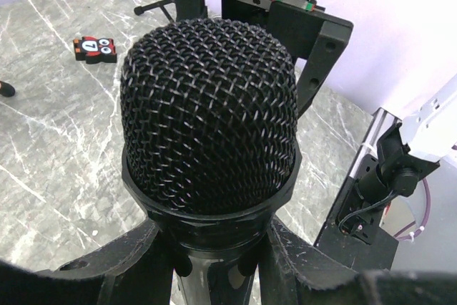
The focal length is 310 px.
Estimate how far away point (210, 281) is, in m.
0.115
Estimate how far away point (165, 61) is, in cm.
6.9
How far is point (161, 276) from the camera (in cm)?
10.0
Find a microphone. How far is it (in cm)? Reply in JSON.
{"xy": [211, 155], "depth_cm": 7.3}
